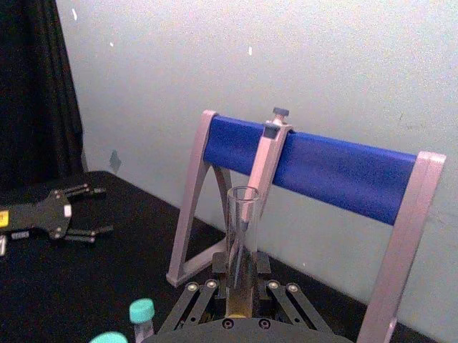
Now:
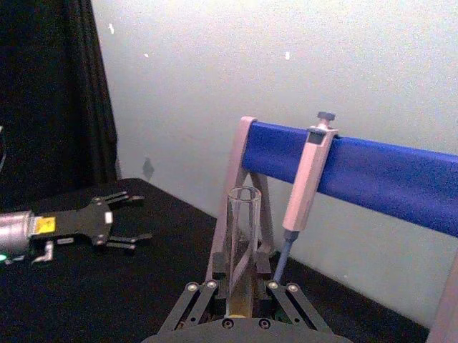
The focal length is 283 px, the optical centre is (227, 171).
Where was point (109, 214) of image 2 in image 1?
[69, 207]
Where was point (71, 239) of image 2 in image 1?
[27, 233]
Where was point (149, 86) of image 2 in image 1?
[114, 76]
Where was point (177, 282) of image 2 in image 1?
[139, 275]
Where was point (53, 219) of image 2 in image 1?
[6, 212]
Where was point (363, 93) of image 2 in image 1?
[320, 90]
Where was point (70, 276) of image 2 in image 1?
[25, 272]
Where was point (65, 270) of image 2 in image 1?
[20, 266]
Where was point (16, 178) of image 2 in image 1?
out of view
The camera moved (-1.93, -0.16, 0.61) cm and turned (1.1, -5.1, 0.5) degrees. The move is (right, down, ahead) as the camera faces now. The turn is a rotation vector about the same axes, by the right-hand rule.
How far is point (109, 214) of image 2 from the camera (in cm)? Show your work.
Same point in image 1: (69, 207)
Lens distortion: small
Without the rotation = (69, 207) rotated by (-1.1, 5.1, -0.5) degrees = (101, 212)
Parallax in x = 101 − 109 = -8 px, too small to triangulate
Depth ≈ 40.4 cm
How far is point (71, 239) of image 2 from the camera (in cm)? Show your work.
Same point in image 1: (27, 233)
Lens distortion: small
Without the rotation = (27, 233) rotated by (-1.1, 5.1, -0.5) degrees = (62, 237)
Parallax in x = 62 − 71 = -9 px, too small to triangulate
Depth ≈ 37.4 cm
